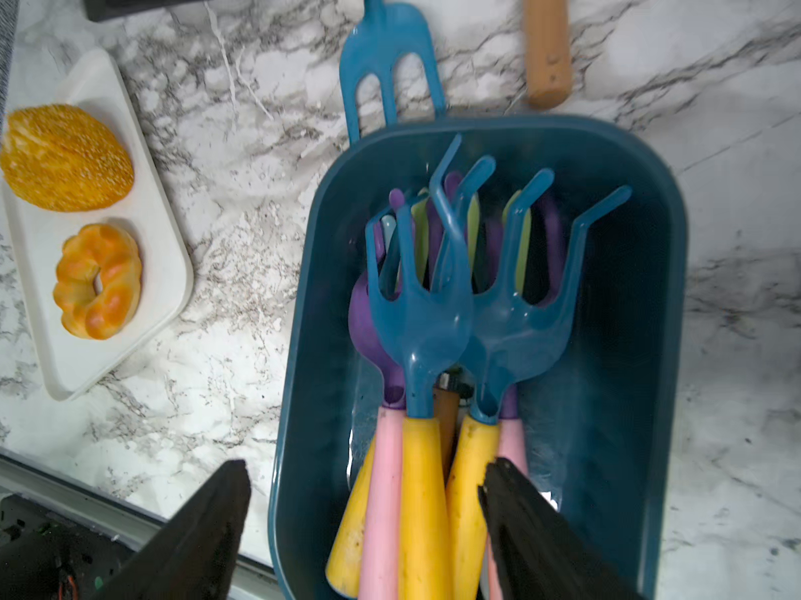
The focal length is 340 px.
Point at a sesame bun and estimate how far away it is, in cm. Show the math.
Pixel: (63, 158)
Endpoints: (0, 166), (126, 150)
Apparent span = √((126 − 0)² + (166 − 150)²) = 127 px
Actual span ≈ 13.0 cm
Distance from the camera = focal length × actual span / apparent span = 340 × 13.0 / 127 = 34.8 cm
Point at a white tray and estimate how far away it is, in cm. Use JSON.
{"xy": [73, 373], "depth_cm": 35.5}
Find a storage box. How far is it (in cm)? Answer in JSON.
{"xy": [627, 363], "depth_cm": 15.1}
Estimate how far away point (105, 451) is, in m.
0.330
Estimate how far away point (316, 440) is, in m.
0.200
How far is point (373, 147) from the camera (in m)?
0.182
